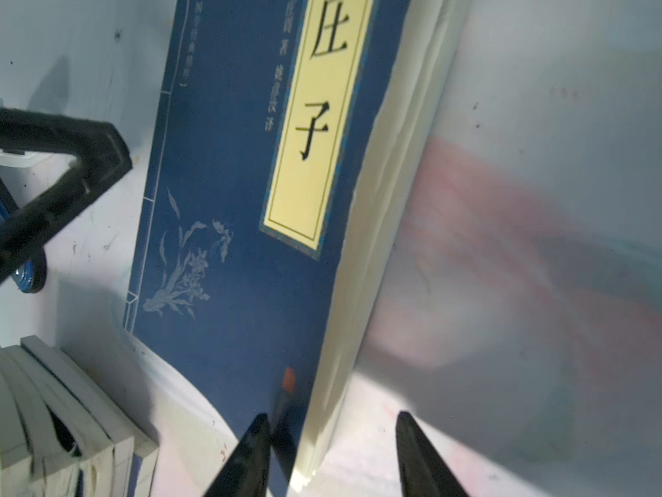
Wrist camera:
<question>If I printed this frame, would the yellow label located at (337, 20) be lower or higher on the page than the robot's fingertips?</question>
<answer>In the frame, the yellow label located at (337, 20) appears higher than the robot's fingertips.</answer>
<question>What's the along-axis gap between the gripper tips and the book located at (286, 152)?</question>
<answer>Still 4.7 cm.</answer>
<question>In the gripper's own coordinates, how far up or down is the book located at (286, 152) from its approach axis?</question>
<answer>Go 7.3 cm up.</answer>
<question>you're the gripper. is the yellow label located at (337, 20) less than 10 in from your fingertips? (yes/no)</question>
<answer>Yes.</answer>
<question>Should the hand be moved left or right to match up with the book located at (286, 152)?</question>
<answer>Hmm, left.</answer>
